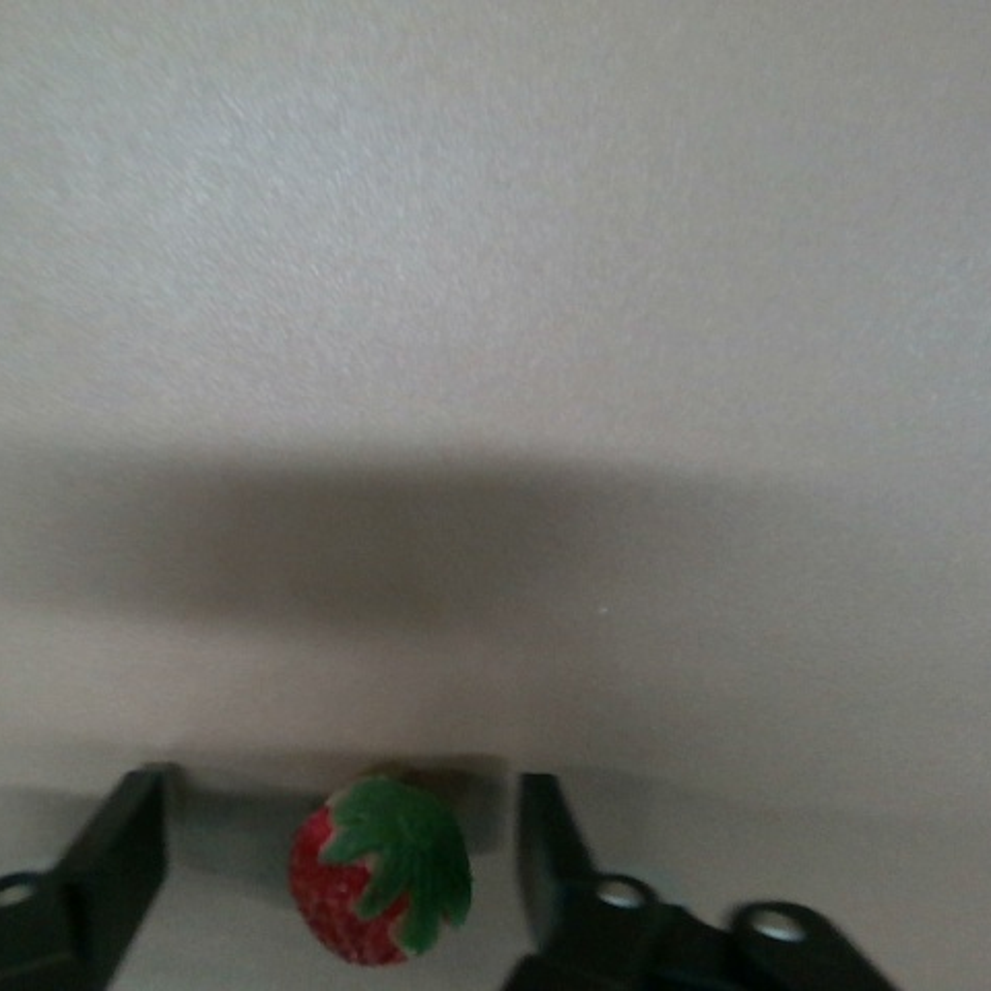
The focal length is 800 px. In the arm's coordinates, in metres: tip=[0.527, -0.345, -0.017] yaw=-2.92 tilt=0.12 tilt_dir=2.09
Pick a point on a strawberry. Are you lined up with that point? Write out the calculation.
Strawberry: pixel (380, 868)
Going straight down, the gripper lands at: (340, 807)
Error right in the image ≈ 0.008 m
Error up in the image ≈ 0.009 m (measured in the arm's xy plane; from this camera angle, the point appears below the landing spot)
Image right, in the arm's axes = (cos(yaw), sin(yaw)) = (cos(-2.92), sin(-2.92)) = (-0.976, -0.220)
Image up, in the arm's axes = (-sin(yaw), cos(yaw)) = (0.220, -0.976)
Move = error right * image right + error up * image up = 0.008 * (-0.976, -0.220) + 0.009 * (0.220, -0.976) = (-0.006, -0.011) m
Target = tip + move = (0.527, -0.345) + (-0.006, -0.011) = (0.521, -0.356) m
Length of the move = sqrt((-0.006)^2 + (-0.011)^2) = 0.013 m
Lined up (within 0.02 m)? 0.013 < 0.02, so yes
